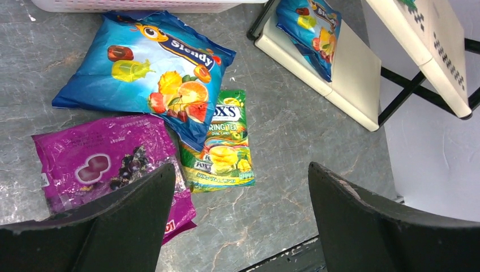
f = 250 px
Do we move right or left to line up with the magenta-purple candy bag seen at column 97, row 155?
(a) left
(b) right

(a) left

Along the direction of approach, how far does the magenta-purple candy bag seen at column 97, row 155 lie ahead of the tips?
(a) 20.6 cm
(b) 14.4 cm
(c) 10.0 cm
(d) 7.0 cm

(d) 7.0 cm

